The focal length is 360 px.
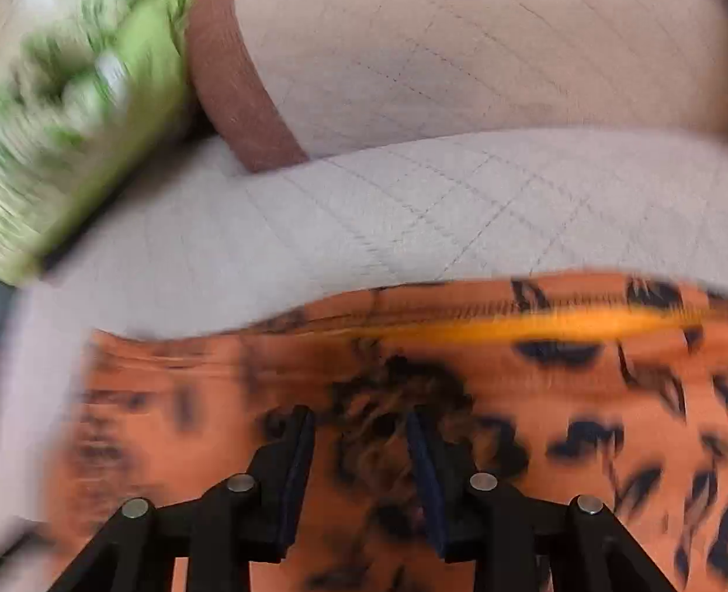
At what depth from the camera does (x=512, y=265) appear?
0.17 metres

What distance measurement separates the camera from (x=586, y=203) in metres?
0.17

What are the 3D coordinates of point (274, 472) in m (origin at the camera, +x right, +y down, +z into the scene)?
(-0.023, 0.044, 0.081)

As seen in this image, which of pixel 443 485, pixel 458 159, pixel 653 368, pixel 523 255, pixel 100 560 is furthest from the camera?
pixel 458 159

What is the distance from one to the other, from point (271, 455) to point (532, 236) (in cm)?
16.2

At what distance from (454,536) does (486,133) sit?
0.25 metres

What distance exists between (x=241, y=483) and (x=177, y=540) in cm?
2.2

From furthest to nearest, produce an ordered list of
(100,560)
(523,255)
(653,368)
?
(523,255), (653,368), (100,560)

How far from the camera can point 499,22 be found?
0.583 ft

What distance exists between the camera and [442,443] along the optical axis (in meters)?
0.09

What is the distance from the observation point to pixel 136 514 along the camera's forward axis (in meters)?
0.06

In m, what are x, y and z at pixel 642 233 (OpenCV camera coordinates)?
(0.151, -0.036, 0.151)

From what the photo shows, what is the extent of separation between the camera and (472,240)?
0.19m

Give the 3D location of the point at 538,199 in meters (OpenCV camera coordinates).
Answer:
(0.101, -0.057, 0.186)

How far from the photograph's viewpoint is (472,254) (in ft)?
0.59

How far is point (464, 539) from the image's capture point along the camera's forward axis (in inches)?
2.47

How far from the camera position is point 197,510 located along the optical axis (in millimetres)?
63

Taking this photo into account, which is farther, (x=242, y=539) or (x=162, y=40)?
(x=162, y=40)

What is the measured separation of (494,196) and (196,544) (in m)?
0.21

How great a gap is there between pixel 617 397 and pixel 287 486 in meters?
0.12

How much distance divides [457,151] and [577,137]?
0.09 m

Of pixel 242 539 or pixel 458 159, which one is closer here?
pixel 242 539

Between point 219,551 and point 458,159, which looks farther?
point 458,159
